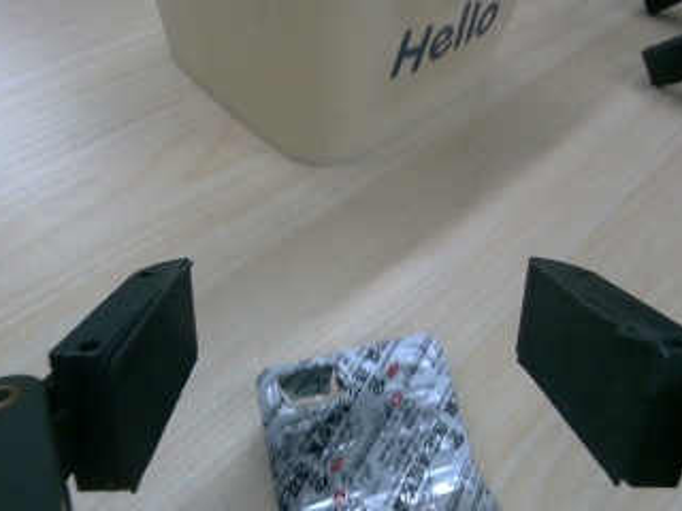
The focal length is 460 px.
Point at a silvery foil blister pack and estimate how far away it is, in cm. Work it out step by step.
Position in the image: (369, 450)
Endpoints: (271, 459), (459, 421)
Span in pixels = sqrt((459 - 271)**2 + (459 - 421)**2) = 192 px
Actual span ~ 5.5 cm
Depth = focal length * actual span / span in pixels = 460 * 5.5 / 192 = 13.2 cm
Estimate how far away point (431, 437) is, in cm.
13.3
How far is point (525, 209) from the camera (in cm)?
20.2
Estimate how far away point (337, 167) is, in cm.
21.2
